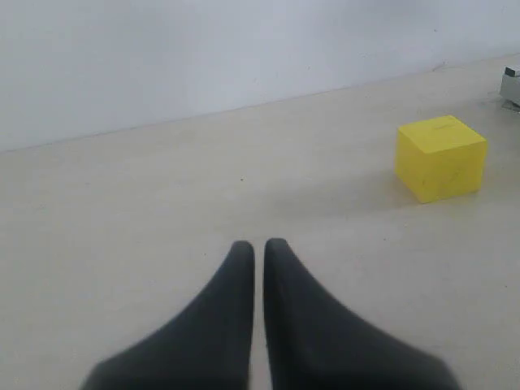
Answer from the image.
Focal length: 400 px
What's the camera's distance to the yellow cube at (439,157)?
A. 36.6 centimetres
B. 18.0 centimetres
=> A
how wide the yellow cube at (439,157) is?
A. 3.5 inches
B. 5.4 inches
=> A
